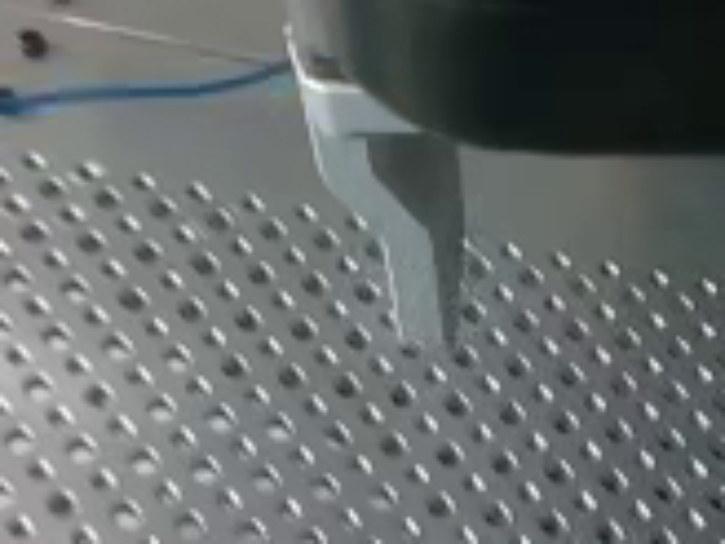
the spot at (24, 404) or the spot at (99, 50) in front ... spot at (24, 404)
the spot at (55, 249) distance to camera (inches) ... 20.0
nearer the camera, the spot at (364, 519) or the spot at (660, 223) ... spot at (364, 519)
